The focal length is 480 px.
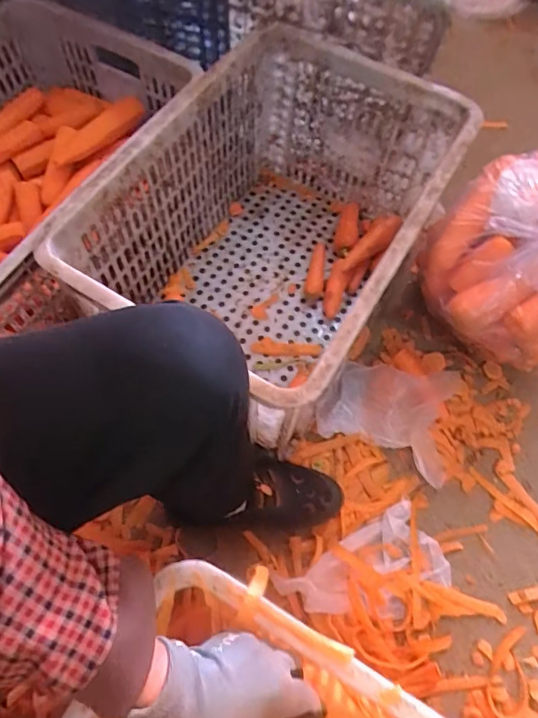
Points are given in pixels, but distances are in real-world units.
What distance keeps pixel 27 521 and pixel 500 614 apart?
0.610m

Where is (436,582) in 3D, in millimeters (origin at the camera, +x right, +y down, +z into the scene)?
(223, 298, 639)

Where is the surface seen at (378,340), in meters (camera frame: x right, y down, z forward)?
(0.180, -0.031, 0.790)

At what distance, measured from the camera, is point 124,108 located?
72.4 cm

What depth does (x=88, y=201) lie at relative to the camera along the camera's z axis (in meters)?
0.551

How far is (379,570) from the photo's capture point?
0.641 m

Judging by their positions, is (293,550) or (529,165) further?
(293,550)

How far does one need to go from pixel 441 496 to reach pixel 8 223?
2.380ft

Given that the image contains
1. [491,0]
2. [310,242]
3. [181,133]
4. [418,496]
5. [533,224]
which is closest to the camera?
[533,224]

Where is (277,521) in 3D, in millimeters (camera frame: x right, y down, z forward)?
(11, 218, 647)

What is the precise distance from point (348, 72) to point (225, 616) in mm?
735

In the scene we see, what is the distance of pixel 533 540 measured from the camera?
0.670 m

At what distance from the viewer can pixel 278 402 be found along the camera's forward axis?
46.2 centimetres

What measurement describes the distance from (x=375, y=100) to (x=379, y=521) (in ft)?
2.095

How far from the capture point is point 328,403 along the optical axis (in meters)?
0.724

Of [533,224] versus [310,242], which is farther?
[310,242]

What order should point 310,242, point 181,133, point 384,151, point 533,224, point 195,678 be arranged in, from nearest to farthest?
1. point 195,678
2. point 533,224
3. point 181,133
4. point 384,151
5. point 310,242

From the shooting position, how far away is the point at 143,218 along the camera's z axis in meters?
0.648

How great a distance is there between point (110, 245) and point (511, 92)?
101.7 cm

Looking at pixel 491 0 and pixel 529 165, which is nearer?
pixel 529 165

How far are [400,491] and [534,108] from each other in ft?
3.093

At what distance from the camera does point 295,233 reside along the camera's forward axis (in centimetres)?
84.1

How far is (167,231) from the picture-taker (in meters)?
0.719
